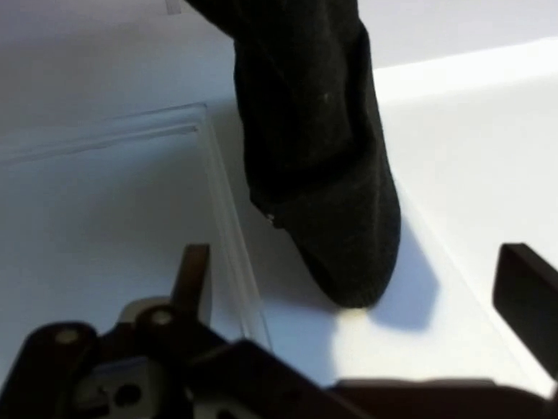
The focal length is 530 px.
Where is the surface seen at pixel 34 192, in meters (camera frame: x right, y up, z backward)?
(-0.164, 0.011, -0.347)

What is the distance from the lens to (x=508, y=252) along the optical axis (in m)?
0.155

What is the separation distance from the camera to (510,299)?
154 millimetres

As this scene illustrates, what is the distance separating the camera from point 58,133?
1.236 feet

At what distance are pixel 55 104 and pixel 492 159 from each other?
32.0 centimetres

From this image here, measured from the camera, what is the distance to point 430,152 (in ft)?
1.183

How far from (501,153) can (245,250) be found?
18.9 cm

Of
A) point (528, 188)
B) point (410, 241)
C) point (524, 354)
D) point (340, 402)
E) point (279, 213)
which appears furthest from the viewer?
point (528, 188)

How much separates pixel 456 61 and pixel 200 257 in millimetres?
344

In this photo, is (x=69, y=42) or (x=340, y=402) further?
(x=69, y=42)

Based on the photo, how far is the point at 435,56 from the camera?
421mm

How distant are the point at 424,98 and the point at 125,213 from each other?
240mm

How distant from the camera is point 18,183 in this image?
0.354 meters

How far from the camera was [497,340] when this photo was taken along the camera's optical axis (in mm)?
248

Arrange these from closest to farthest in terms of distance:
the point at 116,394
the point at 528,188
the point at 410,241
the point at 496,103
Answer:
the point at 116,394, the point at 410,241, the point at 528,188, the point at 496,103

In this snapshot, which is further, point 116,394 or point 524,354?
point 524,354

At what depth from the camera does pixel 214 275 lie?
0.285 m

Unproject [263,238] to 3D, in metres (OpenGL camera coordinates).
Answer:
(-0.009, -0.016, -0.295)

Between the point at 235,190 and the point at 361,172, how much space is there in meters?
0.127

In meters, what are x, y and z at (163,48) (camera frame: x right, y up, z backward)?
(-0.102, 0.141, -0.457)

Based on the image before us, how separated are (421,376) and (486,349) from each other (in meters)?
0.034

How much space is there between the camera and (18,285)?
0.288 m

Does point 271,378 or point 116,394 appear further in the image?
point 116,394
